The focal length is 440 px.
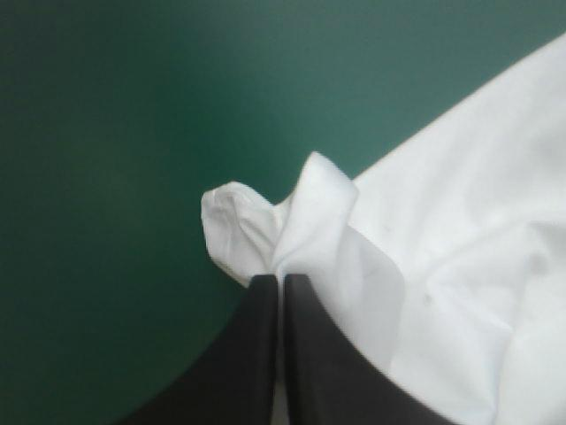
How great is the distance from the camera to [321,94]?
0.823 ft

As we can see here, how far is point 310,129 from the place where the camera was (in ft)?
0.82

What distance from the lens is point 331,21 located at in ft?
0.84

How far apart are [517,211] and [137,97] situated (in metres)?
0.23

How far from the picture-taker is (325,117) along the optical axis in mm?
248

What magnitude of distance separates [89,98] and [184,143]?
7.5cm

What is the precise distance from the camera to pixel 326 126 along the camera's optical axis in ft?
0.81

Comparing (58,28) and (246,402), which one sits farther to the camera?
(58,28)

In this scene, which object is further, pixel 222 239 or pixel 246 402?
pixel 222 239

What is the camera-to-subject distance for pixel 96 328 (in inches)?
10.16

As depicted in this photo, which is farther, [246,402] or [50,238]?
[50,238]

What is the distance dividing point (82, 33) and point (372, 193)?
0.22 meters

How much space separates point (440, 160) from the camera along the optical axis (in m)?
0.23

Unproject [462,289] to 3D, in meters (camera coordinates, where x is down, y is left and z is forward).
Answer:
(0.047, -0.087, 0.209)

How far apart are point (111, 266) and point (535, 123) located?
0.795 ft

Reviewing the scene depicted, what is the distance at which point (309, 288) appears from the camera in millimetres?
106

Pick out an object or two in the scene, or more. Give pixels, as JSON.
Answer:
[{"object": "T-shirt", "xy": [292, 222]}]

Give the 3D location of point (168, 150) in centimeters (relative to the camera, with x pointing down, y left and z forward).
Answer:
(-2.5, 6.8, 26.7)
